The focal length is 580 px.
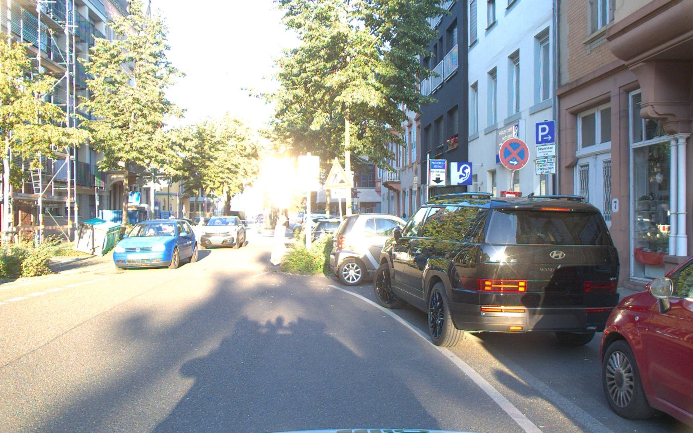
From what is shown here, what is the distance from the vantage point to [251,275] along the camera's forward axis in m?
15.2

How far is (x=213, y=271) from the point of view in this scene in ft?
53.2

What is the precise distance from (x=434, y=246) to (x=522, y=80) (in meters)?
12.1

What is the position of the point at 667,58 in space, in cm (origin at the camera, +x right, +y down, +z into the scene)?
(514, -240, 950)

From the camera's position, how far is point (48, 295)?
38.0ft

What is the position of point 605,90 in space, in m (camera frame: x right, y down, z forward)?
(5.57, -2.57, 12.82)

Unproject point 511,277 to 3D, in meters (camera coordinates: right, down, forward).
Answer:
(1.66, 0.64, 6.04)

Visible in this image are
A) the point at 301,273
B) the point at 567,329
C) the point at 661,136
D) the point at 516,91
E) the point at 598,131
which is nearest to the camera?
the point at 567,329

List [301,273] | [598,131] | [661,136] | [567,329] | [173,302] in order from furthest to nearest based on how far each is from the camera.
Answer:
[301,273] > [598,131] > [661,136] > [173,302] > [567,329]

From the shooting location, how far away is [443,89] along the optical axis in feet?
87.8

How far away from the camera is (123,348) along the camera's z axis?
21.8 feet

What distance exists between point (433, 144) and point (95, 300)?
20.6 m

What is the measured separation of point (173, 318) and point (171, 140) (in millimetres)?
18423

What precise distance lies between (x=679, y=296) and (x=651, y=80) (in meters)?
6.95

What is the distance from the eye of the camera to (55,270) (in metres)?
17.4

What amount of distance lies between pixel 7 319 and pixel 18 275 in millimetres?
7022

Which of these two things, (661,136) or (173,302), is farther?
(661,136)

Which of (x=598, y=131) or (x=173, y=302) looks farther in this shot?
(x=598, y=131)

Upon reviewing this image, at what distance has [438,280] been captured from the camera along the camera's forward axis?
283 inches

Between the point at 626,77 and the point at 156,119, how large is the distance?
1913cm

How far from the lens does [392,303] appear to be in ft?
31.3

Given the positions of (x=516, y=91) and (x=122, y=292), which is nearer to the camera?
(x=122, y=292)

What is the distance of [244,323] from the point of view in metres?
8.25
